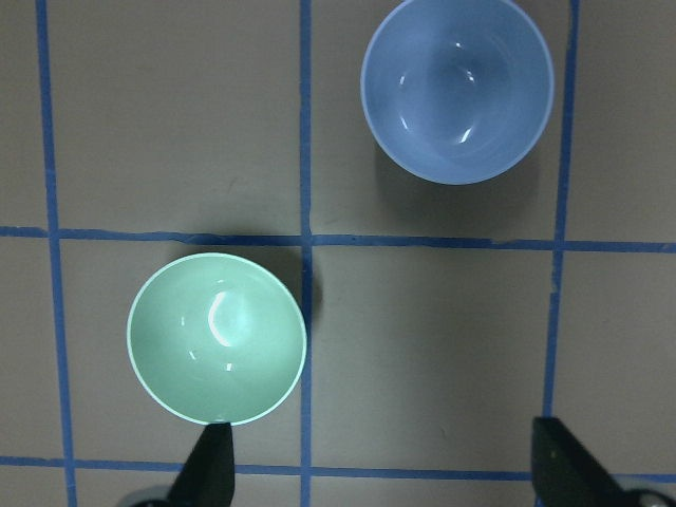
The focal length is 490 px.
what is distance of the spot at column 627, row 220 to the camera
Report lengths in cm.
~46.5 cm
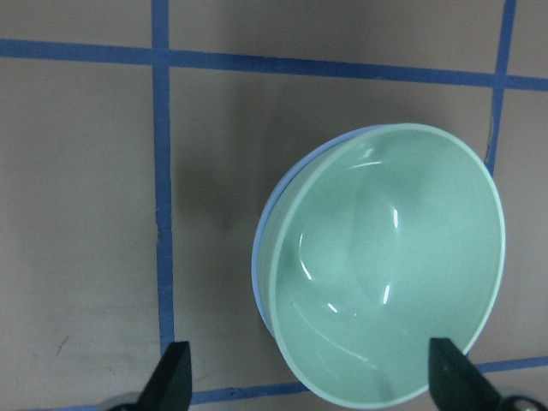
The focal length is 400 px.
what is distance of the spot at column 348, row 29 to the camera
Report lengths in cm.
~26.1 cm
